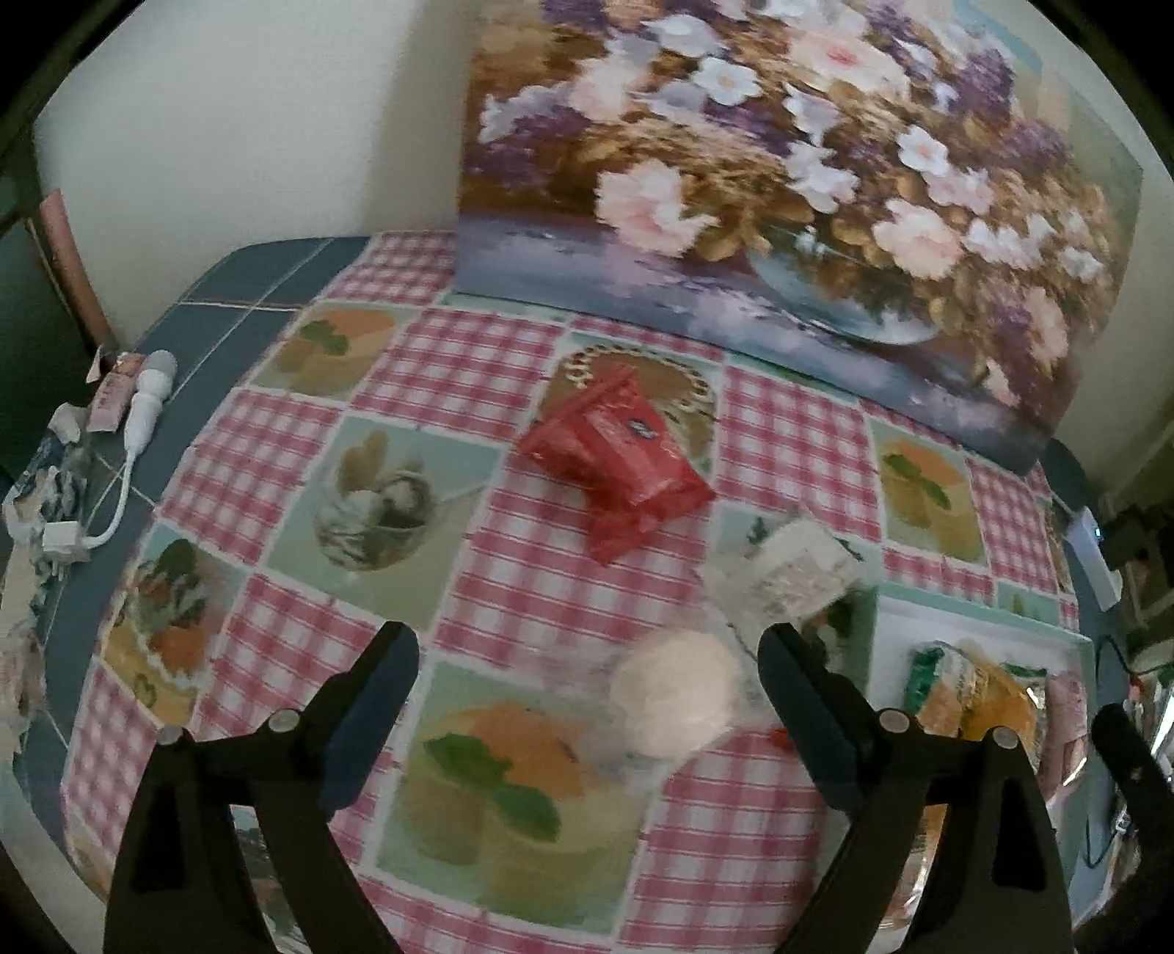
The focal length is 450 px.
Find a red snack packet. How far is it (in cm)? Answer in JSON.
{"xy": [605, 442], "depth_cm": 21.4}
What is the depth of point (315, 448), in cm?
25.6
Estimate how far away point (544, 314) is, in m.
0.336
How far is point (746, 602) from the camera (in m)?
0.216
